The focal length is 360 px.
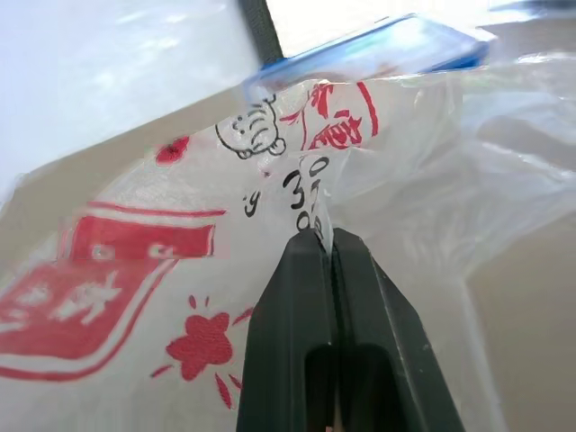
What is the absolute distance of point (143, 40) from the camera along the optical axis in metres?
0.609

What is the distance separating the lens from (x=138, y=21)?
0.592m

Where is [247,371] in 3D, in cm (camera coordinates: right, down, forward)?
(-0.7, 2.6, 5.9)

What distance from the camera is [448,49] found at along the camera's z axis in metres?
0.271

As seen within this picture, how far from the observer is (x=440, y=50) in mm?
274

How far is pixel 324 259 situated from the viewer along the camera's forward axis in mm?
78

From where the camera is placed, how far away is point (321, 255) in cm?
7.9

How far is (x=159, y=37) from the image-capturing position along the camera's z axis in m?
0.615

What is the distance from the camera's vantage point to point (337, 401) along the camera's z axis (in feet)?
0.212

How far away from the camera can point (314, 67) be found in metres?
0.357

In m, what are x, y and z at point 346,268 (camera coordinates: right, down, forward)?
(0.012, 0.011, 0.073)
